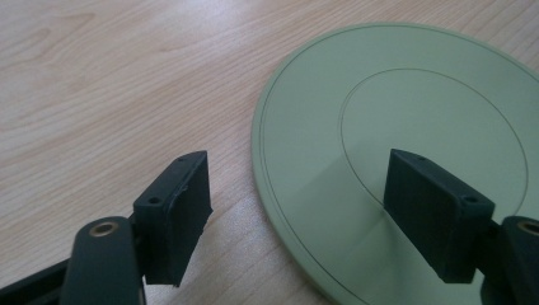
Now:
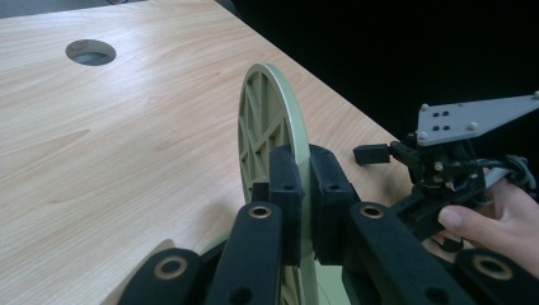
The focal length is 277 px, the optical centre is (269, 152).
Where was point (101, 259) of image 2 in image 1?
[226, 121]
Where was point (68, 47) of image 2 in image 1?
out of view
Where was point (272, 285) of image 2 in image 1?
on the gripper
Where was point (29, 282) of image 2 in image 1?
[145, 139]
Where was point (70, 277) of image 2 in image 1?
[191, 139]
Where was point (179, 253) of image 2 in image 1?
on the gripper
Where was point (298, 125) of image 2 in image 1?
moved
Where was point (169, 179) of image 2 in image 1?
[304, 28]
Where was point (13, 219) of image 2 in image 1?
[120, 67]
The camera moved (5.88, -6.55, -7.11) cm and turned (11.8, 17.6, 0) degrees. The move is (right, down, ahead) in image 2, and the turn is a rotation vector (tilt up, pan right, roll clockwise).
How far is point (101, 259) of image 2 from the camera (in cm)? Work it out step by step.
Same point in image 1: (226, 121)
Lens distortion: small
Corrected for the turn = (226, 121) rotated by (-11.8, -17.6, 0) degrees = (131, 178)
Disparity in y = 178 - 259 = -81 px
Pixels from centre = 178 - 152 = 26 px
Depth = (focal length × move down - pixels from centre × move ahead) / disparity = (277 × (-6.55) - 26 × (-7.11)) / (-81) = (-1814.35 - (-184.86)) / (-81) = -1629.49 / (-81) = 20.1 cm
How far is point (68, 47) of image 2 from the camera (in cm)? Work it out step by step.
Same point in image 1: out of view, so can't triangulate
Depth ≈ 31.1 cm
